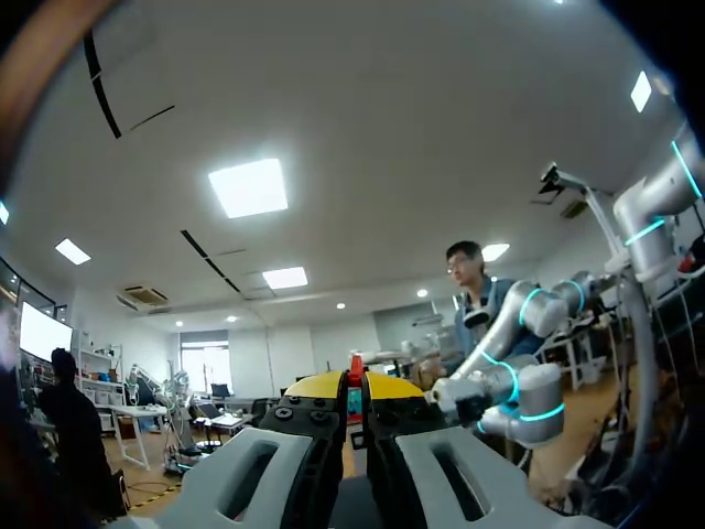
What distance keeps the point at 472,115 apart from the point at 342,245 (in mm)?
2097

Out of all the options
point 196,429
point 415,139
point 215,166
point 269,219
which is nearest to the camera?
point 215,166

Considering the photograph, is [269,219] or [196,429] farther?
[196,429]

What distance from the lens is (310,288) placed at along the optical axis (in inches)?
155.49

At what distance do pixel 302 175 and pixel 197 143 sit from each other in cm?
91.0

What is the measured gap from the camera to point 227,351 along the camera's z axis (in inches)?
180.63

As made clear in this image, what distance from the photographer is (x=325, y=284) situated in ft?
12.912

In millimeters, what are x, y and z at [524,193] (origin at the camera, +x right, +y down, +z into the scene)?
(2247, -1064, 2419)

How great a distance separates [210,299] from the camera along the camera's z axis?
3.508 m

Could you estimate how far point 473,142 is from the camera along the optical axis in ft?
5.444

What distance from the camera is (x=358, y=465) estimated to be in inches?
53.42

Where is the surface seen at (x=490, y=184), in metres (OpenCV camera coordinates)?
(1.520, -1.006, 2.224)

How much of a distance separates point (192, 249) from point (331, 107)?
2144 millimetres

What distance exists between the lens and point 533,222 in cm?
323.4

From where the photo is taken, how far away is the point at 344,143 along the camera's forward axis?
156.2cm

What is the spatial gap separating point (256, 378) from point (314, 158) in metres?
4.630

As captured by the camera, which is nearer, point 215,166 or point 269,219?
point 215,166

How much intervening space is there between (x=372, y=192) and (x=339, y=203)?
337 millimetres

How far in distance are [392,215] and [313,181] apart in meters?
1.043

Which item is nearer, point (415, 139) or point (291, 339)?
point (415, 139)

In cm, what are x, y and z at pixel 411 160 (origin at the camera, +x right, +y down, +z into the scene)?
(46.4, -97.1, 182.1)

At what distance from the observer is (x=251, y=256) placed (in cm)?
266.7

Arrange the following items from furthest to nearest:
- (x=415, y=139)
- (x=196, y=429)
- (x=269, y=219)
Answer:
1. (x=196, y=429)
2. (x=269, y=219)
3. (x=415, y=139)
